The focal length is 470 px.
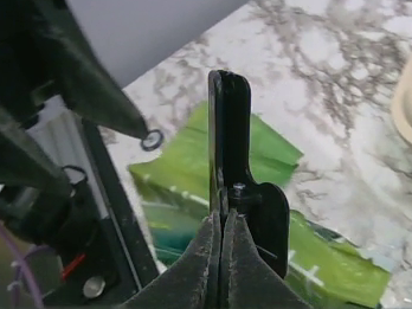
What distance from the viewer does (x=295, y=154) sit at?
0.367 meters

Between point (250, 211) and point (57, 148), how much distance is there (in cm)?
70.2

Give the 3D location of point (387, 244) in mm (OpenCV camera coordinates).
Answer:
(188, 93, 463)

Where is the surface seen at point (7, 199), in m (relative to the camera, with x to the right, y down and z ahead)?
(-0.221, 0.051, 0.537)

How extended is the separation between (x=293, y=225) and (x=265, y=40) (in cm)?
47.9

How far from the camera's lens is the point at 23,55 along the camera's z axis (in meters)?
0.266

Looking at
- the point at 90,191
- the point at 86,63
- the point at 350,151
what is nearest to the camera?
the point at 86,63

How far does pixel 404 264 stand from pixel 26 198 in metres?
0.415

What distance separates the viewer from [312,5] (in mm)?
740

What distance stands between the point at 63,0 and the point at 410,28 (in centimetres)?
52.1

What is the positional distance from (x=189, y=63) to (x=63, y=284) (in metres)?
0.400

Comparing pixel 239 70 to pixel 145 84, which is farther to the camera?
pixel 145 84

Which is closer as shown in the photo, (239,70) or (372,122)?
(372,122)

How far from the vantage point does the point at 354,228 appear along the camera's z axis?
490mm

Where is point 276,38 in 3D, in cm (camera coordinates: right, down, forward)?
(11.2, -18.3, 73.1)

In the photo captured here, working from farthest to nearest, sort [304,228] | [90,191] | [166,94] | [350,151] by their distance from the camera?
1. [166,94]
2. [90,191]
3. [350,151]
4. [304,228]

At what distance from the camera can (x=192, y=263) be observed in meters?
0.103

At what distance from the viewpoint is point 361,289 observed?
283mm

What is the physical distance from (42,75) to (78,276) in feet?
1.314

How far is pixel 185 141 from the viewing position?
1.370ft

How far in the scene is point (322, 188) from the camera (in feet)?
1.758

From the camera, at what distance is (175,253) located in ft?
1.359

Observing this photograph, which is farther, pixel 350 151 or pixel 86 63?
pixel 350 151
